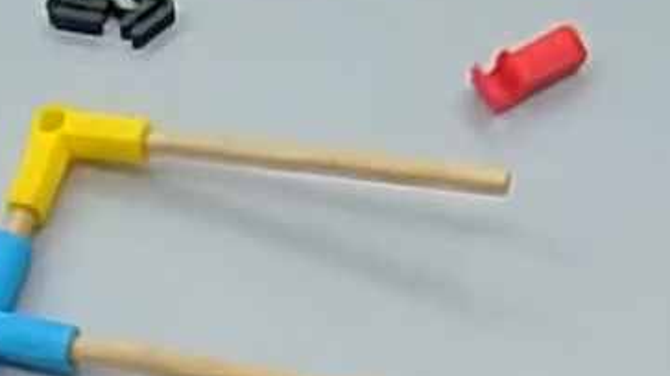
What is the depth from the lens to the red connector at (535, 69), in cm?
31.1
